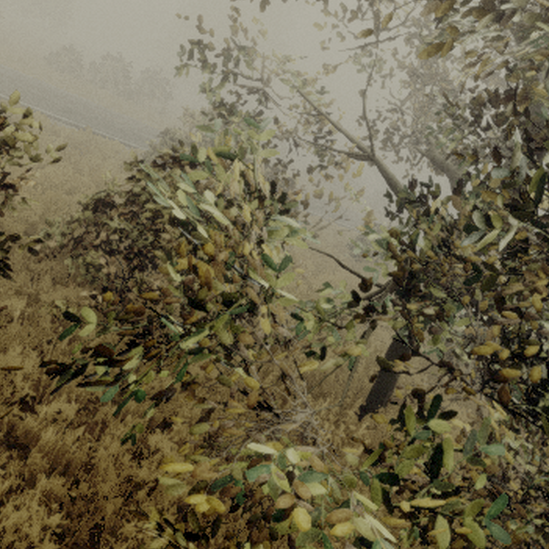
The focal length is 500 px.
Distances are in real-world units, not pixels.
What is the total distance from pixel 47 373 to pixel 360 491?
400 centimetres

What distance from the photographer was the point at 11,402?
5607 mm

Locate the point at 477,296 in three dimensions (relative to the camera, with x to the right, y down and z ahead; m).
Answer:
(1.83, 0.17, 4.49)

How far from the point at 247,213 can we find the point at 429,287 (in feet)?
6.43

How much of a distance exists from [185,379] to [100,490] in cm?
166

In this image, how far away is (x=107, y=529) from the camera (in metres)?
4.64

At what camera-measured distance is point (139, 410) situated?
243 inches

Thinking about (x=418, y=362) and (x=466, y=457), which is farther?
(x=418, y=362)

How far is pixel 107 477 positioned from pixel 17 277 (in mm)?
3744

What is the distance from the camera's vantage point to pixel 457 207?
4.40 m

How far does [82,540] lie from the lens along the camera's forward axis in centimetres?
462

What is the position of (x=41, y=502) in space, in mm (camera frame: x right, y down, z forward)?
(-1912, 1825, 4650)

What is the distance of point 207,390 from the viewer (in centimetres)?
682

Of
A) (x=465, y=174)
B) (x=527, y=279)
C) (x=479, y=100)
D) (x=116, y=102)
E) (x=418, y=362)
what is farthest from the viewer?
(x=116, y=102)

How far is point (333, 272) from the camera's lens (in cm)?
1690

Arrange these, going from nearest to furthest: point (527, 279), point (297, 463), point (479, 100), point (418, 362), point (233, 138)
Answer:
point (297, 463) → point (527, 279) → point (479, 100) → point (233, 138) → point (418, 362)

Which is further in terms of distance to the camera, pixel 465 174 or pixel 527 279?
pixel 465 174

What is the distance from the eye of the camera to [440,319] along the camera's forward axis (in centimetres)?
446

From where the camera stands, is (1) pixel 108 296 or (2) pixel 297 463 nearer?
(2) pixel 297 463

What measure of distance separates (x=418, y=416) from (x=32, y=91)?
19.9m

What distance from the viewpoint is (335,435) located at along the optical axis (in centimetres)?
691

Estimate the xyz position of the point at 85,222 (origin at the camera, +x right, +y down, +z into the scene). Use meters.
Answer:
(-2.76, -0.82, 7.47)
